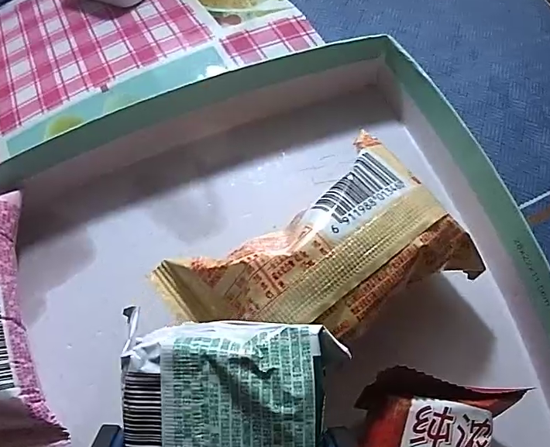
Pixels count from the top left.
Q: Along the viewing direction, how far away is the spot at (231, 436)? (Unit: inches) Roughly is fine.
A: 4 inches
Q: hey which is further back, the spot at (101, 187) or the spot at (70, 395)
A: the spot at (101, 187)
Q: What's the distance between the spot at (70, 395) and the spot at (231, 436)? (Unit: inches) Roughly is fine.
A: 3 inches
Q: Which is nearer to us in this shot, the spot at (156, 237) or the spot at (391, 0)?
A: the spot at (156, 237)
Q: Give the depth of the spot at (514, 352) relative to the camera. (Unit: inches) Roughly is fine.
A: 6 inches
Q: I'd like the distance from the camera to the spot at (429, 437). (Unit: inches) Roughly is fine.
A: 5 inches
